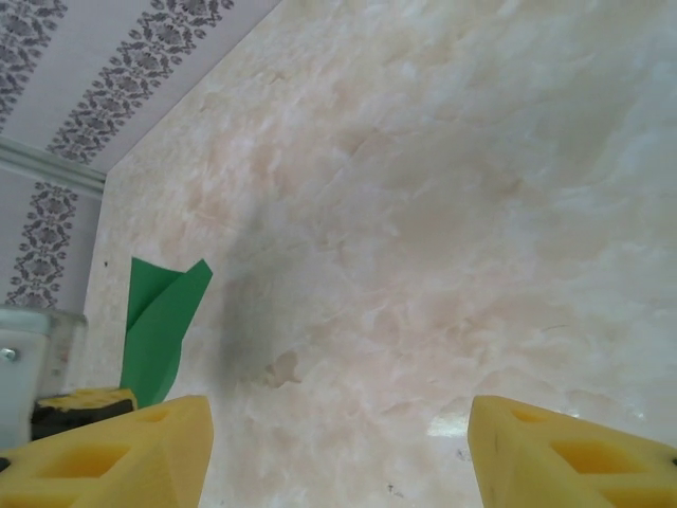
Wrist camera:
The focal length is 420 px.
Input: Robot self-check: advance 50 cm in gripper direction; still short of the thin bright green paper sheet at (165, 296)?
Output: No.
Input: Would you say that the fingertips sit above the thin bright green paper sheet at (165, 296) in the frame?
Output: No.
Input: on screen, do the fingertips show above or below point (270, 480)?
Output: Above.
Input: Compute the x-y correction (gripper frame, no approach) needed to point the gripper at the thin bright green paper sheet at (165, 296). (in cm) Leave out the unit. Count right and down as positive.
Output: [-12.4, 8.1]
